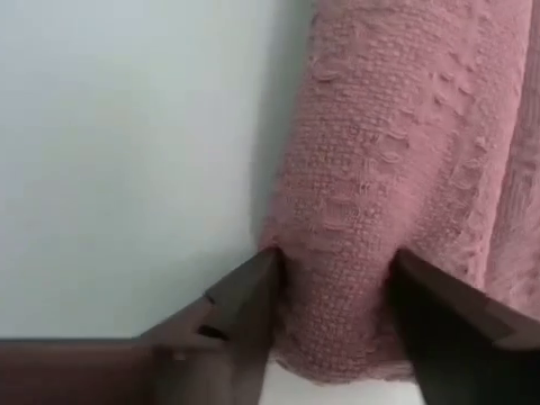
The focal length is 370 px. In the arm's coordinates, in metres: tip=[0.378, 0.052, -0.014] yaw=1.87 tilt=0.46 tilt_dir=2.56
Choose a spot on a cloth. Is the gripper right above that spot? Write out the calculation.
Cloth: pixel (444, 159)
Where the gripper would land: (330, 266)
Offset right in the picture ≈ 0.032 m
Offset up in the picture ≈ 0.032 m
Picture right, in the arm's axes = (cos(yaw), sin(yaw)) = (cos(1.87), sin(1.87)) = (-0.295, 0.956)
Picture up, in the arm's axes = (-sin(yaw), cos(yaw)) = (-0.956, -0.295)
Move = offset right × picture right + offset up × picture up = 0.032 × (-0.295, 0.956) + 0.032 × (-0.956, -0.295) = (-0.040, 0.021) m
Target = tip + move = (0.378, 0.052) + (-0.040, 0.021) = (0.338, 0.073) m
Length of the move = √((-0.040)² + 0.021²) = 0.045 m
Lined up (within 0.02 m)? 0.045 ≥ 0.02, so no
